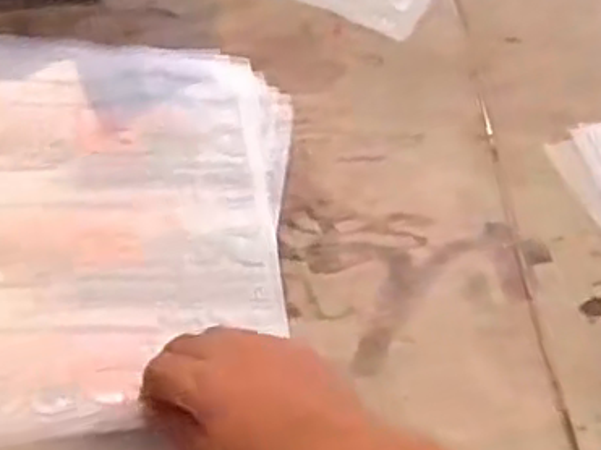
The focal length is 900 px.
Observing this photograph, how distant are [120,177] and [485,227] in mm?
267

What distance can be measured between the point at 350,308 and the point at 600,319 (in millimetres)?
163

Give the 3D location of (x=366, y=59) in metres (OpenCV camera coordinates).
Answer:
(0.056, -0.142, 0.779)

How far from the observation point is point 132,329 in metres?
0.557

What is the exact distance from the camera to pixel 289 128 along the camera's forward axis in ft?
2.332

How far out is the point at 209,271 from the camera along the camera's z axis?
1.962 ft

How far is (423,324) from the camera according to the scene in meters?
0.619

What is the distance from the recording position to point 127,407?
0.524 m

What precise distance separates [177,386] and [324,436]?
0.082 metres

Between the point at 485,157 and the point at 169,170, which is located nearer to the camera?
the point at 169,170

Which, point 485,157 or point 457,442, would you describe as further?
point 485,157

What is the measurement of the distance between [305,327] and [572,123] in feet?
0.973

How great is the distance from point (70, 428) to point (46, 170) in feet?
0.646

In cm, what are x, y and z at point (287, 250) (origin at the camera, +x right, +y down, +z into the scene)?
(-1.0, 1.7, 64.1)

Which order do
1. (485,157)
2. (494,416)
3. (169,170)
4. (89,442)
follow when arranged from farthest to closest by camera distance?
(485,157)
(169,170)
(494,416)
(89,442)

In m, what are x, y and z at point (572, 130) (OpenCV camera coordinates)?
(0.211, -0.076, 0.744)

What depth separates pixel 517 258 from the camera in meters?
0.669

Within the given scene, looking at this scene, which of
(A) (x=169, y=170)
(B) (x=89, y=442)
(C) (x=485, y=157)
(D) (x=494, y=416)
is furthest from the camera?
(C) (x=485, y=157)

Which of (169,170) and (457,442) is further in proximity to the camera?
(169,170)

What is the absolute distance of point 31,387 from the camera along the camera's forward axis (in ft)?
1.739

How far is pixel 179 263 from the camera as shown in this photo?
0.594m

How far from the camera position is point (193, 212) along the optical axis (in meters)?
0.625

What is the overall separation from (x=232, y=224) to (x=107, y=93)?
0.499 feet
